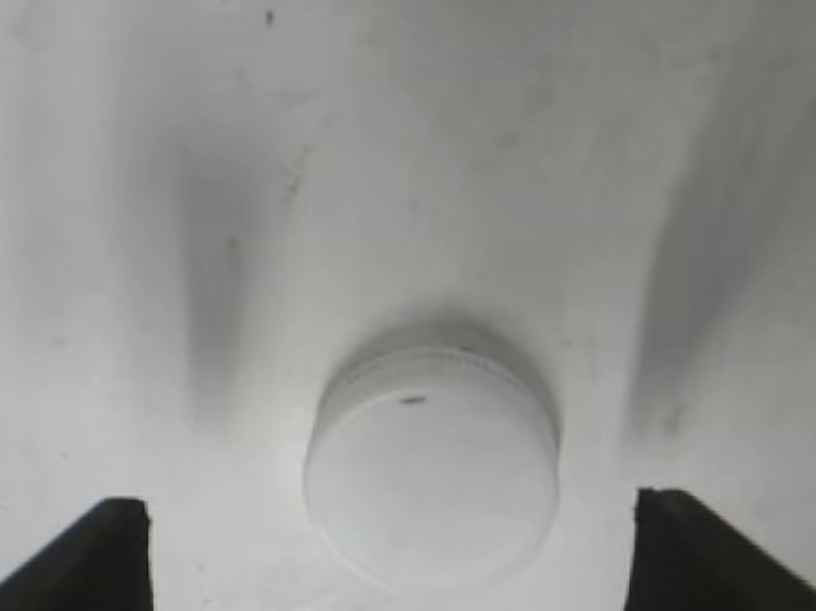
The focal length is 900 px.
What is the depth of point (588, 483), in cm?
14.3
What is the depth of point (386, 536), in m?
0.142
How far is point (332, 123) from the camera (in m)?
0.121
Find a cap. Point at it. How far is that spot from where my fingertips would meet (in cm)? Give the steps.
Where the fingertips would meet: at (392, 559), depth ≈ 12.1 cm
Cap: at (432, 461), depth ≈ 13.6 cm
Ahead = object depth - fingertip depth = 13.6 - 12.1 = 1.5 cm
Right of the fingertips ≈ 0.6 cm
Down from the fingertips ≈ -1.2 cm
Straight-line distance = √(ahead² + right² + down²) = √(1.5² + 0.6² + (-1.2)²) = 2.0 cm
